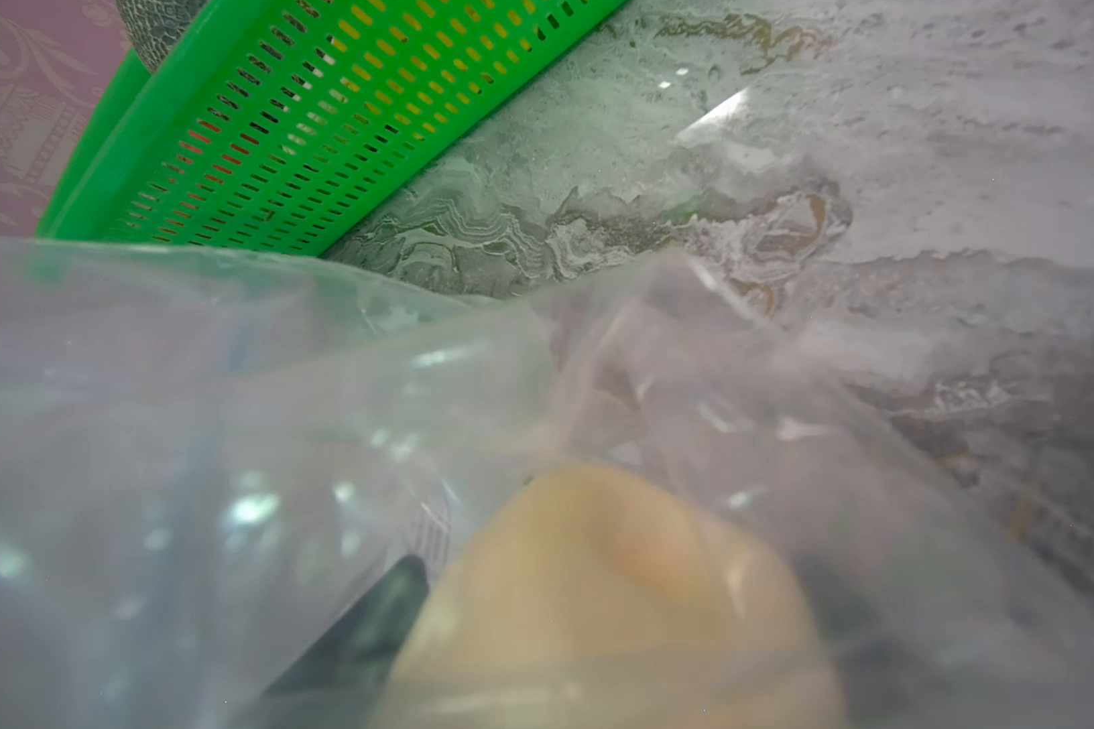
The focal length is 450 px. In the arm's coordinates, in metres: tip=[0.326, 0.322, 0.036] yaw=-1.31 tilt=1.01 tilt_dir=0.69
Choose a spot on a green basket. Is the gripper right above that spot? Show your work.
Green basket: pixel (358, 42)
Going straight down, the gripper lands at: (661, 577)
Gap right in the image: about -0.080 m
Gap up in the image: about 0.164 m
Image right, in the arm's axes = (cos(yaw), sin(yaw)) = (cos(-1.31), sin(-1.31)) = (0.258, -0.966)
Image up, in the arm's axes = (-sin(yaw), cos(yaw)) = (0.966, 0.258)
Move = gap right * image right + gap up * image up = -0.080 * (0.258, -0.966) + 0.164 * (0.966, 0.258) = (0.138, 0.120) m
Target = tip + move = (0.326, 0.322) + (0.138, 0.120) = (0.464, 0.442) m
Length of the move = sqrt(0.138^2 + 0.120^2) = 0.183 m
Lined up (within 0.02 m)? 0.183 >= 0.02, so no
